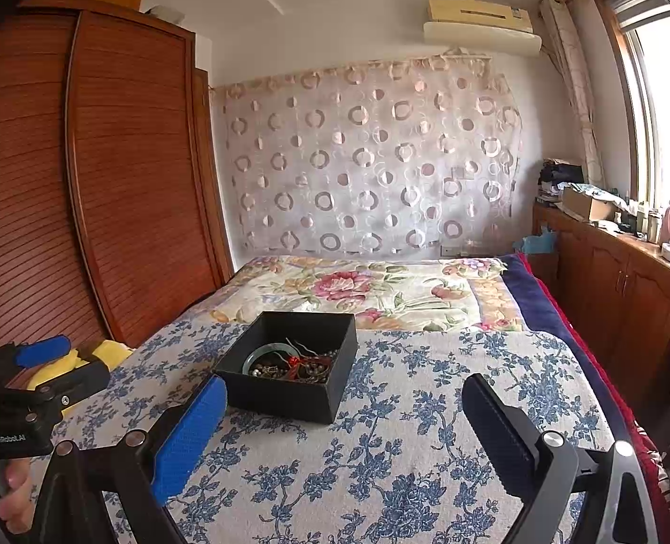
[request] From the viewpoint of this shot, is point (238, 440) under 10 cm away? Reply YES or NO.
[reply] NO
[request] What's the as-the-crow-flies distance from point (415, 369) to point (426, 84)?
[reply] 208.3 cm
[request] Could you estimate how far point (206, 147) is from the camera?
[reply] 202.6 cm
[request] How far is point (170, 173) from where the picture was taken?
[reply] 110.2 cm
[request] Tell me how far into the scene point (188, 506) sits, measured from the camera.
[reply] 17.0 cm
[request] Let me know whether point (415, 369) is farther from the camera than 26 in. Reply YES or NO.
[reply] NO
